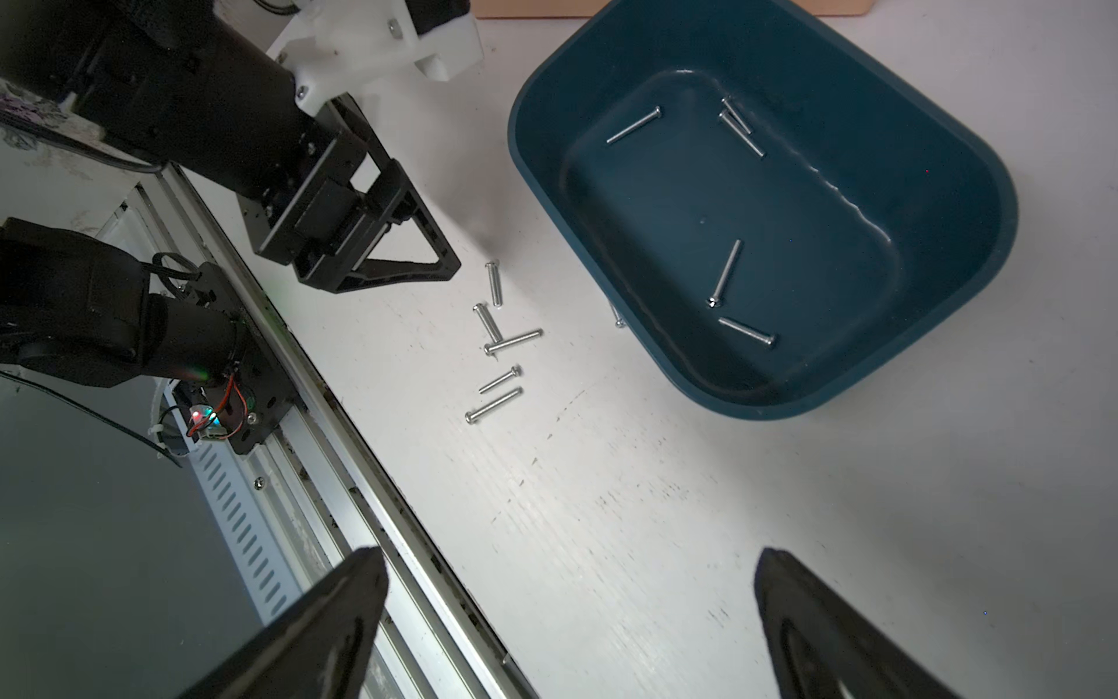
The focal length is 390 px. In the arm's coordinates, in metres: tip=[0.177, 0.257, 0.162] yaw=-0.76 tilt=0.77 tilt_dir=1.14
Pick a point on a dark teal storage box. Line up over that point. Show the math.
Dark teal storage box: pixel (871, 214)
Spot straight below the gripper: (637, 502)
Error right in the picture: about 0.144 m
Error up in the picture: about 0.156 m
Picture right, in the arm's axes = (cos(yaw), sin(yaw)) = (cos(-0.76), sin(-0.76)) = (0.725, -0.689)
Picture up, in the arm's axes = (-sin(yaw), cos(yaw)) = (0.689, 0.725)
Move = error right * picture right + error up * picture up = 0.144 * (0.725, -0.689) + 0.156 * (0.689, 0.725) = (0.212, 0.014) m
New position = tip + move = (0.177, 0.257) + (0.212, 0.014) = (0.389, 0.271) m
Distance to move = sqrt(0.212^2 + 0.014^2) = 0.212 m
Lined up before moving (within 0.02 m)? 0.212 >= 0.02, so no
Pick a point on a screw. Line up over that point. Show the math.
Screw: pixel (471, 416)
Spot straight below the gripper: (637, 502)
Error right in the picture: about -0.115 m
Error up in the picture: about 0.050 m
Picture right, in the arm's axes = (cos(yaw), sin(yaw)) = (cos(-0.76), sin(-0.76)) = (0.725, -0.689)
Picture up, in the arm's axes = (-sin(yaw), cos(yaw)) = (0.689, 0.725)
Move = error right * picture right + error up * picture up = -0.115 * (0.725, -0.689) + 0.050 * (0.689, 0.725) = (-0.049, 0.115) m
New position = tip + move = (0.177, 0.257) + (-0.049, 0.115) = (0.128, 0.372) m
Distance to move = sqrt((-0.049)^2 + 0.115^2) = 0.125 m
Lined up before moving (within 0.02 m)? 0.125 >= 0.02, so no
